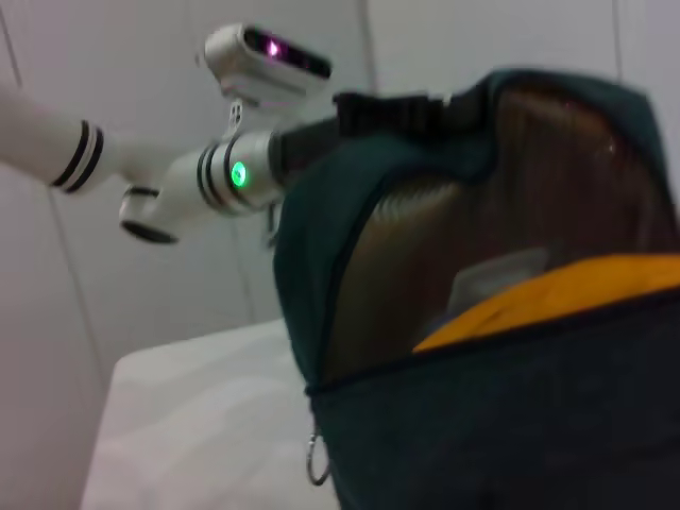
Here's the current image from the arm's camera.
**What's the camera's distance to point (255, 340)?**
Around 0.73 metres.

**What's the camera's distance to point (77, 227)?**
Around 1.26 metres.

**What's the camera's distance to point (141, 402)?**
Around 0.60 metres.

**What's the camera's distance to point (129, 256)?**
Around 1.29 metres.

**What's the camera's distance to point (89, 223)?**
Around 1.26 metres.

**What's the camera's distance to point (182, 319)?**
Around 1.33 metres.

